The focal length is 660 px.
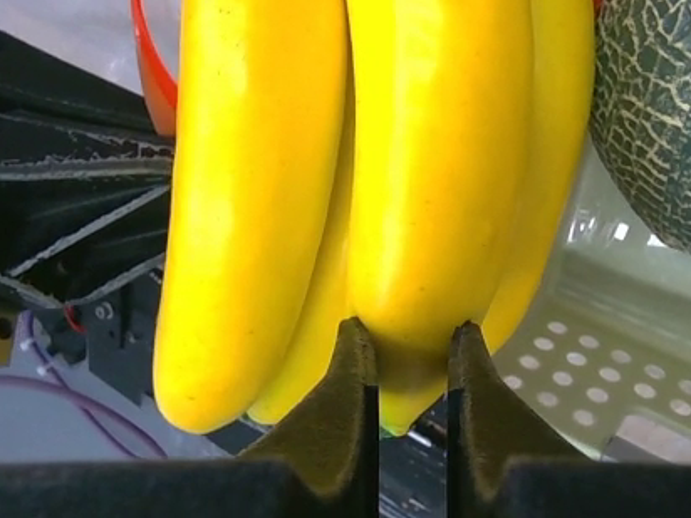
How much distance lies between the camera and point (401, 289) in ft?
0.42

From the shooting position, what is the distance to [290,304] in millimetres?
148

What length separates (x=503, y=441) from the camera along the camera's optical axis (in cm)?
7.9

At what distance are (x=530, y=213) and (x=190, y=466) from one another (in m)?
0.13

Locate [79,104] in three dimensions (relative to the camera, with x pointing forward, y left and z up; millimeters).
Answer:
(156, 60, 35)

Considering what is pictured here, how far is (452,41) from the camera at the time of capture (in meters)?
0.11

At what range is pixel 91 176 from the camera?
15.5 cm

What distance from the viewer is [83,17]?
1.468 ft

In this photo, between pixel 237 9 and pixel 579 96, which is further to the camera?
pixel 579 96

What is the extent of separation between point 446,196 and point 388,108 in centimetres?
1.9

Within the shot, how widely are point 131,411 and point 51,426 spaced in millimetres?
154

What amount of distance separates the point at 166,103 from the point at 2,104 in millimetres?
34

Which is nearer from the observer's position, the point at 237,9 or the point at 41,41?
the point at 237,9

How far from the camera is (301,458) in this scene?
76 millimetres

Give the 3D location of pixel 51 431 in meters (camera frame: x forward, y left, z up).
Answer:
(0.669, 0.283, -0.168)

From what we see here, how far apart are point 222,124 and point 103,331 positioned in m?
0.46

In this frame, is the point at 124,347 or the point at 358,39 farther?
the point at 124,347

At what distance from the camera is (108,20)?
43.3 cm

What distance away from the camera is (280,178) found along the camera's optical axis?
0.13m

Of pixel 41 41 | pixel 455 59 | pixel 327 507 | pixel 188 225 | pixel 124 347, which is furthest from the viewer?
pixel 124 347

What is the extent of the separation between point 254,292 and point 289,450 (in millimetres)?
65

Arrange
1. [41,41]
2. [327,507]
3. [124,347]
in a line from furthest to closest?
[124,347] → [41,41] → [327,507]

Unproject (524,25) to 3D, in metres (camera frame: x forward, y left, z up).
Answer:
(0.119, -0.033, 0.043)
